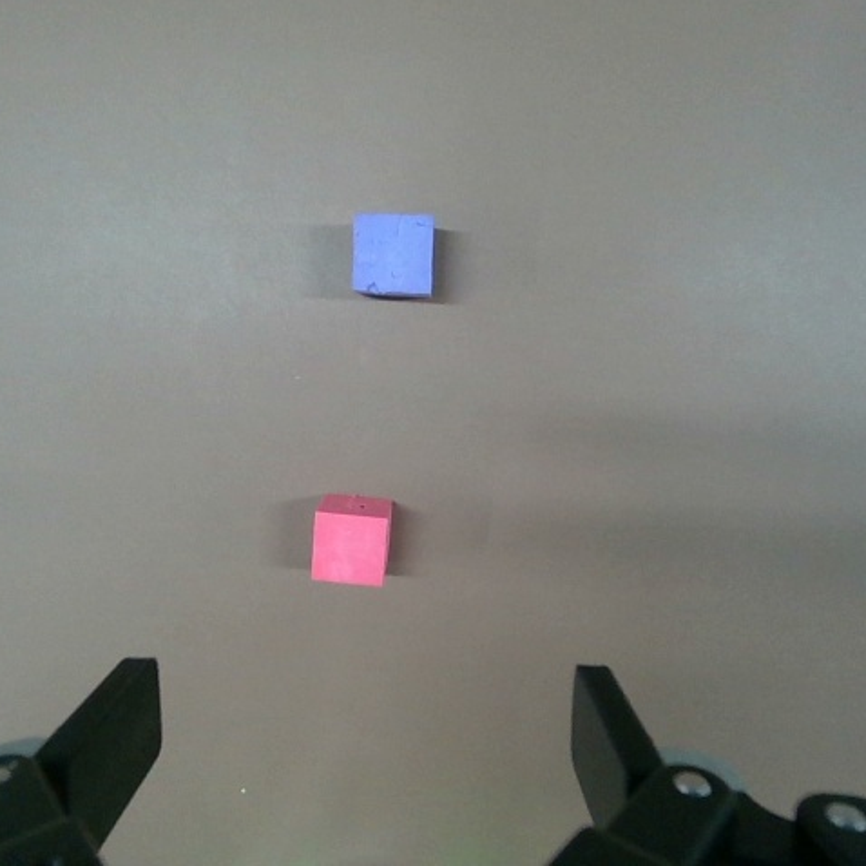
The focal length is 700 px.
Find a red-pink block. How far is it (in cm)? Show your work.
Position in the image: (352, 522)
Endpoints: (347, 582), (355, 495)
Size in pixels = √((355 − 347)² + (582 − 495)²) = 87 px
Physical size ≈ 7.4 cm
Distance from the camera = focal length × physical size / size in pixels = 700 × 7.4 / 87 = 59.5 cm
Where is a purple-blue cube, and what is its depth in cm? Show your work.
Position in the image: (392, 241)
Endpoints: (394, 214), (394, 296)
Size in pixels = 296 − 214 = 82 px
Physical size ≈ 6.1 cm
Distance from the camera = focal length × physical size / size in pixels = 700 × 6.1 / 82 = 52.1 cm
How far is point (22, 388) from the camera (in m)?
0.62
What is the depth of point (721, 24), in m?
0.56
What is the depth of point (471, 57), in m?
0.57
